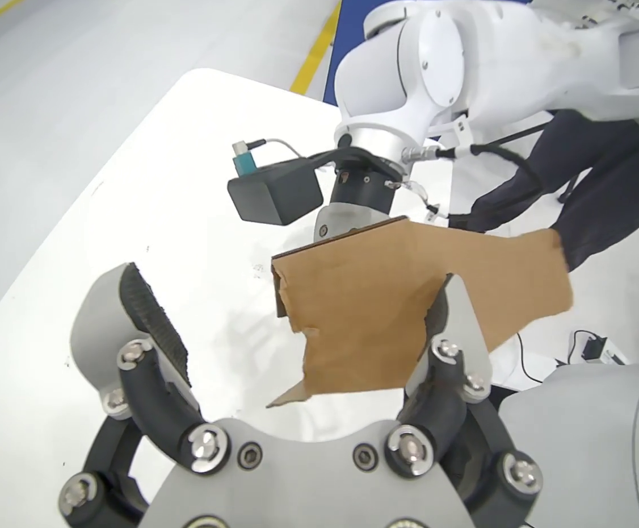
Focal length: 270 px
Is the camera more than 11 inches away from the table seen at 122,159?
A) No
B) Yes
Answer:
B)
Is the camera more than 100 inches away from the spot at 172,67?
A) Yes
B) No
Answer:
B)
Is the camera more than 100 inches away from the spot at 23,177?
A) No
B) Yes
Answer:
A)
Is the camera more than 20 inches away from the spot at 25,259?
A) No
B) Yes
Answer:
B)
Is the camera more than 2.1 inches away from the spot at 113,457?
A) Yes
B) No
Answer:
A)
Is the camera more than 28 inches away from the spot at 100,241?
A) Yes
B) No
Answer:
B)
